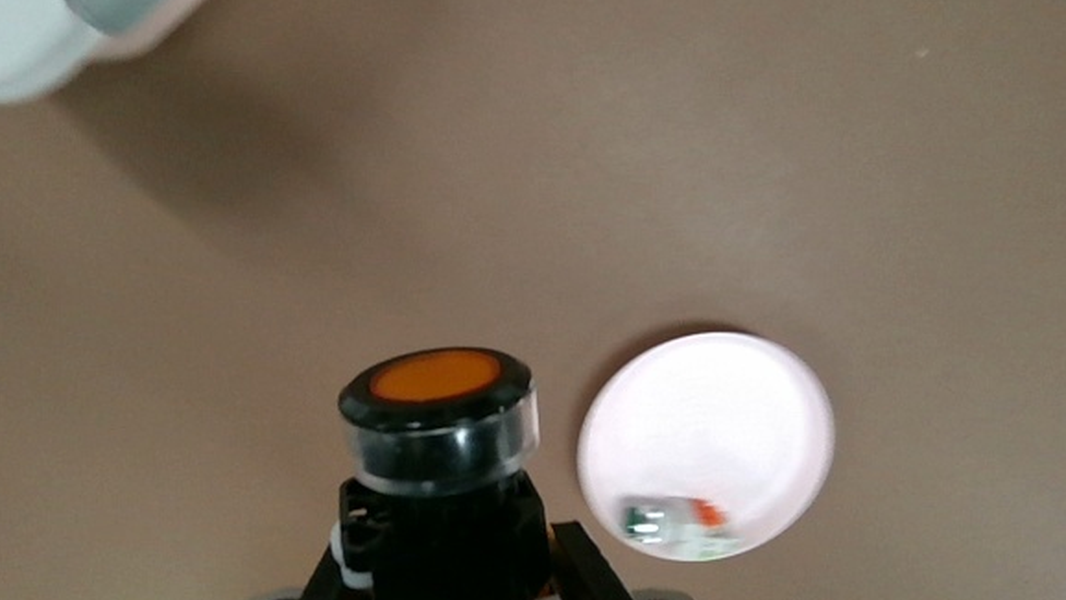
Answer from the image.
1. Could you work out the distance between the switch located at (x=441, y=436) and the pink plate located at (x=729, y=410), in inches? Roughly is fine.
18 in.
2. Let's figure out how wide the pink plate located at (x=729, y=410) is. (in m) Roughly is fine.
0.19 m.
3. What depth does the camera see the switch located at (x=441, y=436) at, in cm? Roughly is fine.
12 cm.
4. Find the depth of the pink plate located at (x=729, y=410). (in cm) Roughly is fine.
53 cm.
